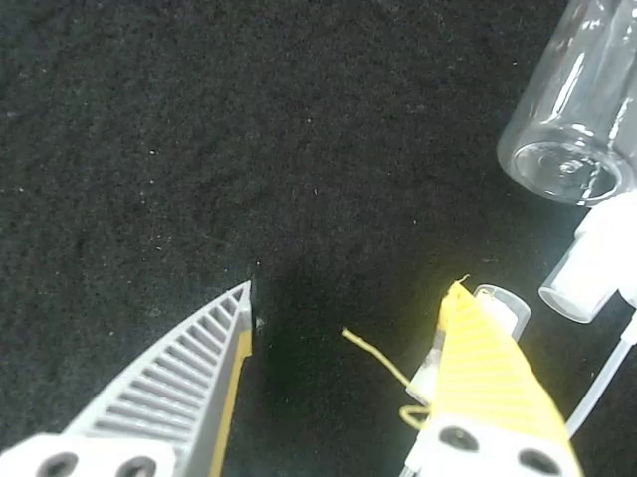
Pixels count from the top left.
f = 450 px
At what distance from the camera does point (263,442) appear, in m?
0.136 m
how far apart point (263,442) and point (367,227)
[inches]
2.9 in
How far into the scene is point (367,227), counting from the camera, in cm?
15.0 cm
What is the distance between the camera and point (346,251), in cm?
14.8 cm
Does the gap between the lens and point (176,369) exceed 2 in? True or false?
true
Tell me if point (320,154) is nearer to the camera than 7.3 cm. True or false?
false
